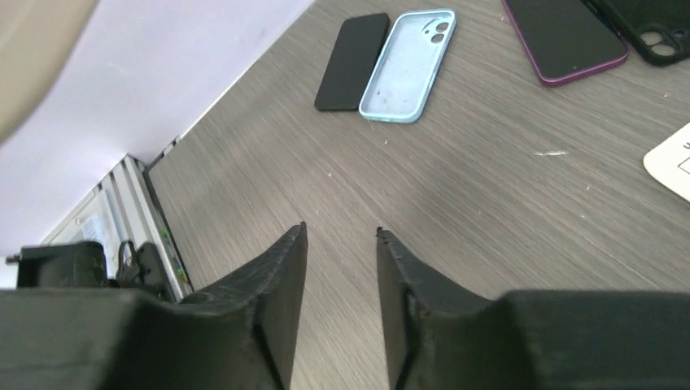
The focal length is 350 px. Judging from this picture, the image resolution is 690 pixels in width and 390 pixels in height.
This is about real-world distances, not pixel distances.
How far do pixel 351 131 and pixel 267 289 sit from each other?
34.9cm

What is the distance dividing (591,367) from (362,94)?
1.351 feet

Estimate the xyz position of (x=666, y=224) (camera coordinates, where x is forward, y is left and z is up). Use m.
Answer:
(0.252, -0.232, -0.021)

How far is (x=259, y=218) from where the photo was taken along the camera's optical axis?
0.426 m

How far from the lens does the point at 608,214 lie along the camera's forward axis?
0.886 feet

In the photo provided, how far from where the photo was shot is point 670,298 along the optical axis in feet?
0.112

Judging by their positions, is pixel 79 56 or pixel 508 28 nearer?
pixel 508 28

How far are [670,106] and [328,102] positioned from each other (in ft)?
1.075

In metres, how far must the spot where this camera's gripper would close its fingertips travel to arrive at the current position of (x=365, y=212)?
0.218

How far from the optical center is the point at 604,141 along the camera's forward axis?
291mm

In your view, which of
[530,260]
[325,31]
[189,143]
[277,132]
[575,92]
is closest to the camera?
[530,260]

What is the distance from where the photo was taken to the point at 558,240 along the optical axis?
0.278 m

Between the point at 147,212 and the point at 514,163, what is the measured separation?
0.500 m

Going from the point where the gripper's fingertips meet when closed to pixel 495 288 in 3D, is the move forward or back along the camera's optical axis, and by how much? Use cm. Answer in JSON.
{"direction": "forward", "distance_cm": 13.6}

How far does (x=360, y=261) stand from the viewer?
34.8cm

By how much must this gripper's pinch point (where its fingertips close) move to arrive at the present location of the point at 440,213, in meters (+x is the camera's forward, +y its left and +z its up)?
(0.181, -0.091, 0.001)

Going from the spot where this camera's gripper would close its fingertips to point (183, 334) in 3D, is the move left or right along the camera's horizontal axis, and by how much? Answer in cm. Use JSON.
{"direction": "left", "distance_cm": 1.8}

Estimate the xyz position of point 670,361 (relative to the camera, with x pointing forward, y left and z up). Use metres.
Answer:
(0.030, -0.028, -0.014)

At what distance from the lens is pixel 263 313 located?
0.242 ft

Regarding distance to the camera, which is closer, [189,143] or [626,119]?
[626,119]

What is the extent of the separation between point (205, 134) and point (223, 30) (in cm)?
18.4

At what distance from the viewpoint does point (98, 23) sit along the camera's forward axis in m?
0.481

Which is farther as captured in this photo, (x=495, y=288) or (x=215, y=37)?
(x=215, y=37)

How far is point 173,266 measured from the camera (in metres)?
0.460

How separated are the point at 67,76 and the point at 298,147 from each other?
361mm

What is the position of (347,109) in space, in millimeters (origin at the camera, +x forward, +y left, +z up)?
(425, 0, 105)

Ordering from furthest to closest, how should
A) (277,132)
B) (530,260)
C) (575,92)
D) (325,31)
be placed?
(325,31) > (277,132) > (575,92) > (530,260)
